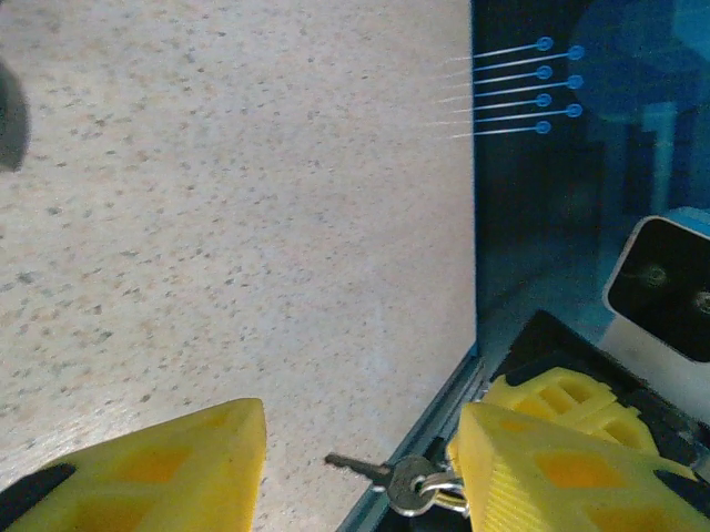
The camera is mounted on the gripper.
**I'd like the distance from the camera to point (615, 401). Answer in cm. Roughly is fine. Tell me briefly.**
Point (615, 401) appears at a camera distance of 15 cm.

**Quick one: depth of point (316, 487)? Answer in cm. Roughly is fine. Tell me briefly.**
From where the picture was taken, point (316, 487) is about 32 cm away.

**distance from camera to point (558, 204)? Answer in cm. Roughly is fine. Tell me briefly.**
The distance from the camera to point (558, 204) is 63 cm.

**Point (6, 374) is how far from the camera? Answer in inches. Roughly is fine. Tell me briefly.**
The z-distance from the camera to point (6, 374) is 6 in.

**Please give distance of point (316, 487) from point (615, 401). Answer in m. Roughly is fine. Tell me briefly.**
The distance from point (316, 487) to point (615, 401) is 0.24 m.

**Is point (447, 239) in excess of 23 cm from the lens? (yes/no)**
yes

